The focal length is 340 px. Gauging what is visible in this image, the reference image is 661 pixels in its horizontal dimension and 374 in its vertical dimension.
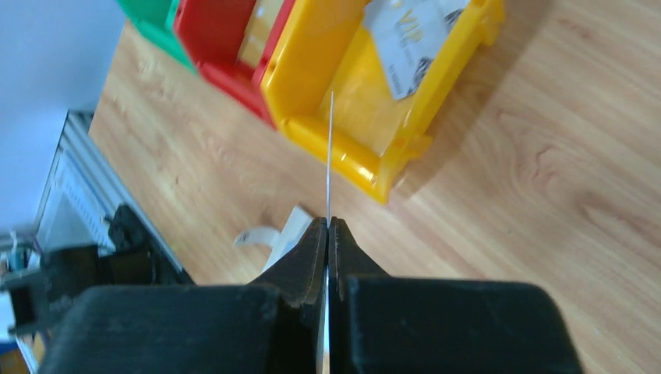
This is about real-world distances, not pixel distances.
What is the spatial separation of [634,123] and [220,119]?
36.9 centimetres

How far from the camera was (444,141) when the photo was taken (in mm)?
268

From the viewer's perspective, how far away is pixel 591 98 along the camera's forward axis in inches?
8.63

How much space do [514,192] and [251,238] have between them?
0.268 metres

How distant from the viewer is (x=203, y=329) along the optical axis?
3.2 cm

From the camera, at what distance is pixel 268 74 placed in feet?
0.818

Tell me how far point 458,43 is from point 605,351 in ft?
0.755

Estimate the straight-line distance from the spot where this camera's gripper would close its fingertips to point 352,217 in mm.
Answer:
169

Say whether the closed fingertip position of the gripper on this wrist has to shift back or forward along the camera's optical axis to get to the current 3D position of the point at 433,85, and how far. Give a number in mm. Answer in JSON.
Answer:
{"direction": "forward", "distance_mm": 46}

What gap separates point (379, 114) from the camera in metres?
0.290

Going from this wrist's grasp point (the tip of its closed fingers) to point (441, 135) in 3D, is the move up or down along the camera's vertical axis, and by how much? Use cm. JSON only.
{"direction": "up", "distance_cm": 5.8}

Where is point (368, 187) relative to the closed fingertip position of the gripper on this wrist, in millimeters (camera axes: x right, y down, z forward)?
(38, -16, 110)

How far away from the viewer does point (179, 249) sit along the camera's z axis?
44.9 centimetres

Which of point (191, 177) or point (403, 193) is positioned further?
point (191, 177)

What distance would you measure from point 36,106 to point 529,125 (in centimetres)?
66.3

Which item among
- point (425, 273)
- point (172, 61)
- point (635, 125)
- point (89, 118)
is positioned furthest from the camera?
point (89, 118)

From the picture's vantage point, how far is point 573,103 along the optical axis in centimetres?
22.4

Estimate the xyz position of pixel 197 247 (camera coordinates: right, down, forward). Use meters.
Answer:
(-0.167, 0.080, 0.430)

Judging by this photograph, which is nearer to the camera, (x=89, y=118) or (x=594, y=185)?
(x=594, y=185)

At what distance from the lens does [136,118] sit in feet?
1.544

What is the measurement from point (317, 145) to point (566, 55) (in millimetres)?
185

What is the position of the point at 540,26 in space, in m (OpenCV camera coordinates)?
(0.148, -0.110, 0.229)

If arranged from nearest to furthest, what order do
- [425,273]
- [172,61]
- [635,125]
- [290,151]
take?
[635,125] < [425,273] < [290,151] < [172,61]

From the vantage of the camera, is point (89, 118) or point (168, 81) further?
point (89, 118)

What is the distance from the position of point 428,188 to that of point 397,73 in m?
0.099

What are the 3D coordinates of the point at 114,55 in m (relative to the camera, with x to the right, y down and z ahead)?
(-0.311, -0.189, 0.484)

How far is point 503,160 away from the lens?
0.248 m
